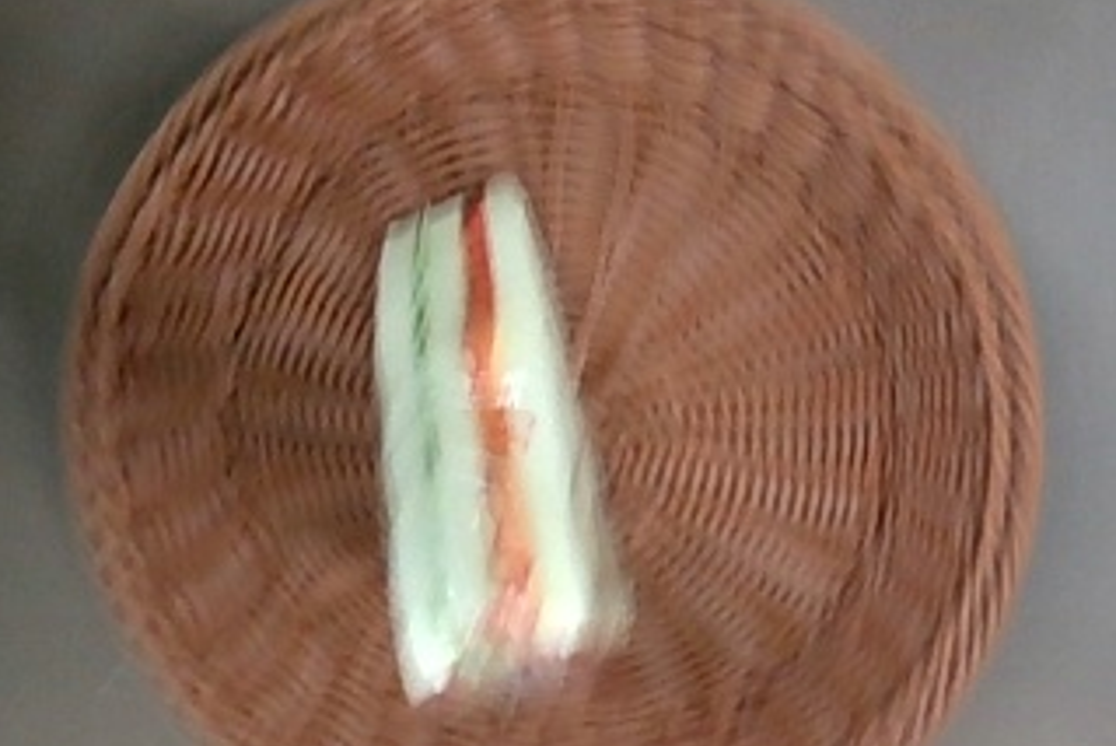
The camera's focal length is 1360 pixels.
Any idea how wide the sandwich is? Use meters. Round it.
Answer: 0.06 m
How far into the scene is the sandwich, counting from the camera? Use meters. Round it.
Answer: The camera is 0.36 m from the sandwich.
